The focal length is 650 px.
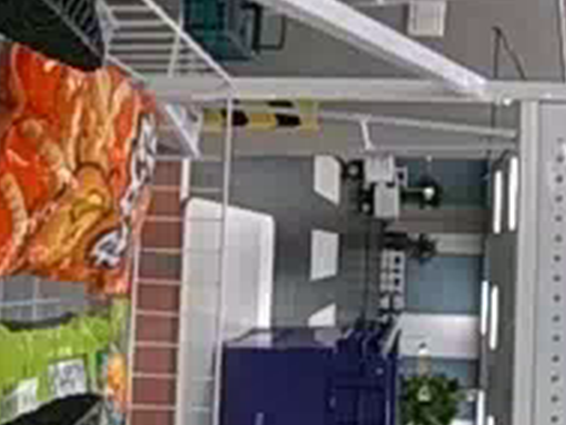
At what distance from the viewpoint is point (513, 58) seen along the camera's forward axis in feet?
6.681

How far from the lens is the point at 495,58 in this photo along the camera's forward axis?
2.065 m

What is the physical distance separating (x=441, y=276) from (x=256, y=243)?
31.753ft

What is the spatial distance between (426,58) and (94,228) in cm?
25.5

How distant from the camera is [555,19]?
2.051 m

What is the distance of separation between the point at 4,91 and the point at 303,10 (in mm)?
163

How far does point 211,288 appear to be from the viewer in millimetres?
1231

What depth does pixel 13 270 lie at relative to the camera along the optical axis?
38.1 centimetres

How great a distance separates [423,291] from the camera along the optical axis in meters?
10.704

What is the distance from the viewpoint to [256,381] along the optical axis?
3.917 feet

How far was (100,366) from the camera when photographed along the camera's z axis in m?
0.465

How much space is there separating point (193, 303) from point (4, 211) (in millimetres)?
870

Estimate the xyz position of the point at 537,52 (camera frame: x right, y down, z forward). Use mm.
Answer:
(839, -529, 2064)

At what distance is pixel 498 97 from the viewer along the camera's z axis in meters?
0.516

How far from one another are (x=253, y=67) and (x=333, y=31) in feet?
6.324

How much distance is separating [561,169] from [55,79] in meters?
0.374

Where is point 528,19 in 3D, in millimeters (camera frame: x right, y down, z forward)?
(812, -640, 2075)

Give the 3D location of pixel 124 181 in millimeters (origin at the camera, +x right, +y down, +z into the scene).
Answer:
(-103, -20, 443)
